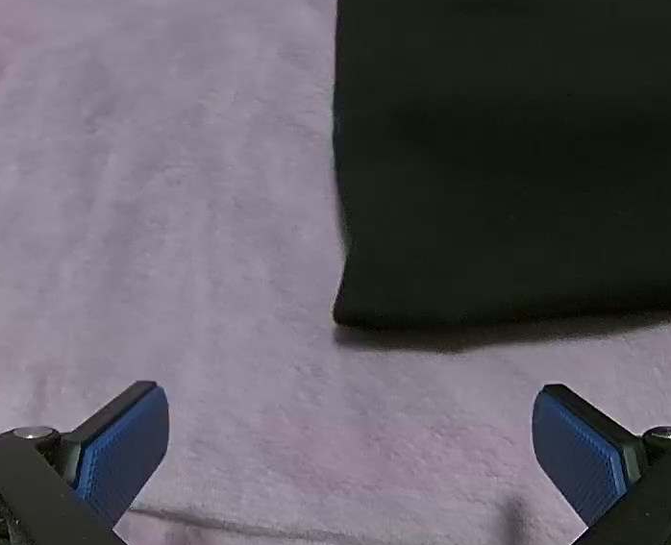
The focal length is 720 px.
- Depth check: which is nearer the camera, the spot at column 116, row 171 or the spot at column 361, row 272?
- The spot at column 361, row 272, I think.
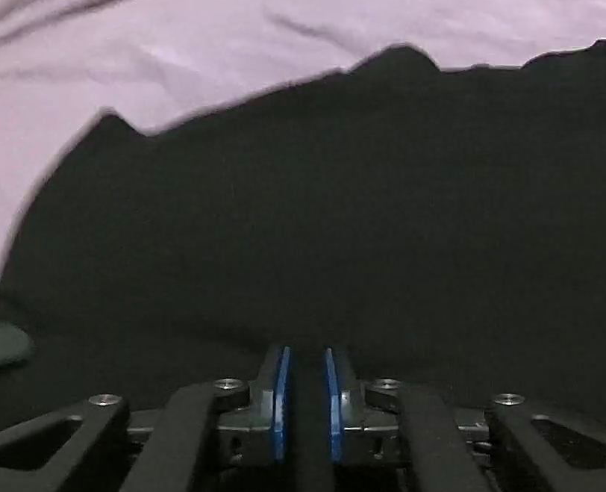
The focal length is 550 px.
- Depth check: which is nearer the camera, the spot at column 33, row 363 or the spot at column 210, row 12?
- The spot at column 33, row 363, I think.
